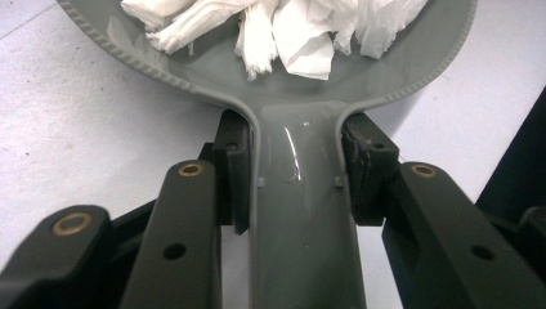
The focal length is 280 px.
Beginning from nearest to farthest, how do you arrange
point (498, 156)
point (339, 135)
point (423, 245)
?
point (423, 245) < point (339, 135) < point (498, 156)

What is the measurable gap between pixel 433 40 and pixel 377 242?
3.50 inches

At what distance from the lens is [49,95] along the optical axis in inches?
4.23

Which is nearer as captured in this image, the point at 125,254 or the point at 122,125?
the point at 125,254

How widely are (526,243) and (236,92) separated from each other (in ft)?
0.324

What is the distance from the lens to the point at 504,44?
0.157 m

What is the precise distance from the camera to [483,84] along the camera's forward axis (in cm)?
14.8

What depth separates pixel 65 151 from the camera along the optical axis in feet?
0.343

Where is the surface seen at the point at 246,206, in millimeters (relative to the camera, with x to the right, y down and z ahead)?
(-8, 16, 85)

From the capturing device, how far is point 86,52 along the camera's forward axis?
113mm

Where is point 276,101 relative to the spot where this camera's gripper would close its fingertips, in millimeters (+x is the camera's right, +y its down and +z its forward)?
(-3, -17, 4)

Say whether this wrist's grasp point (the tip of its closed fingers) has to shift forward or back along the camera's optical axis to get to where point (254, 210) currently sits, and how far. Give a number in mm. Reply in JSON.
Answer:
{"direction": "back", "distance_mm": 22}

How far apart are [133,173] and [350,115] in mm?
85

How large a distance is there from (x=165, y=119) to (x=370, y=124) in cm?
7.9

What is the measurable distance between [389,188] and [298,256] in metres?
0.034

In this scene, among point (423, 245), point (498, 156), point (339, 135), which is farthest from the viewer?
point (498, 156)

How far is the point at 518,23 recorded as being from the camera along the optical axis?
0.532 ft

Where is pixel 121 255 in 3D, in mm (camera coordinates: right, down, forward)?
(-34, 23, 62)

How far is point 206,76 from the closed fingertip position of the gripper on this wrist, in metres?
0.042

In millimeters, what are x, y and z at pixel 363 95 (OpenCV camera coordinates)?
(37, -24, 114)

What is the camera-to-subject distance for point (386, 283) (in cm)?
11.8

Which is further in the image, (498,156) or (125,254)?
(498,156)

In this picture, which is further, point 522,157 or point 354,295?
point 522,157

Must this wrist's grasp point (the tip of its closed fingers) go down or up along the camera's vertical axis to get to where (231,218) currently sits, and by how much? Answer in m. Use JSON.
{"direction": "down", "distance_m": 0.024}

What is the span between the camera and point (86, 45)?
0.114 m

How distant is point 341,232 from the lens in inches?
3.36

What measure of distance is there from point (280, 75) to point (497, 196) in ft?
0.400
